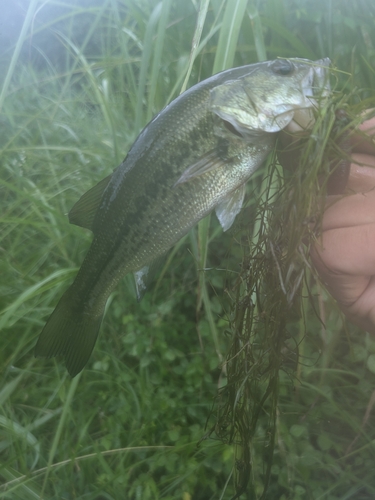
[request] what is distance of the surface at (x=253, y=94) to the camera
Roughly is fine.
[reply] 23 centimeters
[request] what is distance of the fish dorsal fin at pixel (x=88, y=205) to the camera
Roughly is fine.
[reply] 26 centimeters
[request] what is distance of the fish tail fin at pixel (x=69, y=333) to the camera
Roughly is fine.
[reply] 29 centimeters
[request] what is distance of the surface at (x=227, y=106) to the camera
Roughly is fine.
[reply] 23 centimeters
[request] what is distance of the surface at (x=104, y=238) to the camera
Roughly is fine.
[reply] 26 centimeters
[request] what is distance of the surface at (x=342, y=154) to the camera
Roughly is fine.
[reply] 21 centimeters
